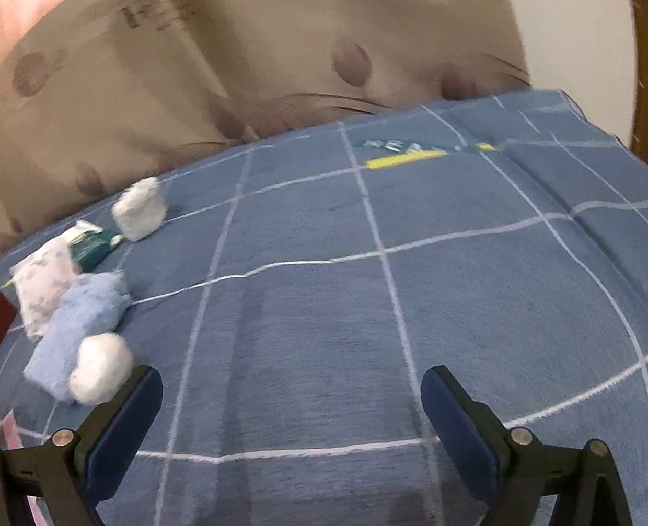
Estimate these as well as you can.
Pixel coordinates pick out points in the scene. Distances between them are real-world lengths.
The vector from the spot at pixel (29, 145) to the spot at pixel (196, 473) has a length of 58.7 centimeters.
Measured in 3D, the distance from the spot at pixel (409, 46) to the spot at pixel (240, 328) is 41.2 centimeters.
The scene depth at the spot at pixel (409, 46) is 35.6 centimeters.
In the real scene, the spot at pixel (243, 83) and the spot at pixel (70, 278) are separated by 32.5 centimeters, point to point.
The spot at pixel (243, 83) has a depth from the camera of 38.0 centimeters.
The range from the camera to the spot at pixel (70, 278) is 24.3 centimeters.
